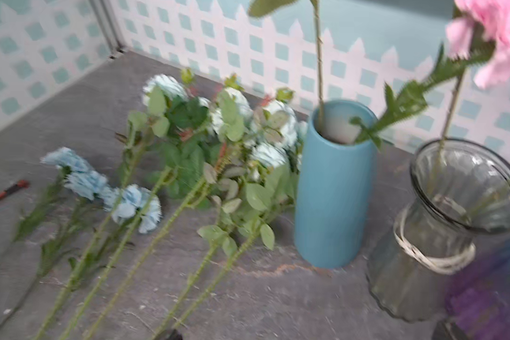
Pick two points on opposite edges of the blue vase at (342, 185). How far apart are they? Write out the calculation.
Real size ≈ 8.1 cm
Opposite edges: (299, 179), (370, 189)
Size in the image = √((370 − 299)² + (189 − 179)²) = 72 px
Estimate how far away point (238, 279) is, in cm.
43.7
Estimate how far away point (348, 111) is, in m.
0.334
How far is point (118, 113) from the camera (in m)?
0.635
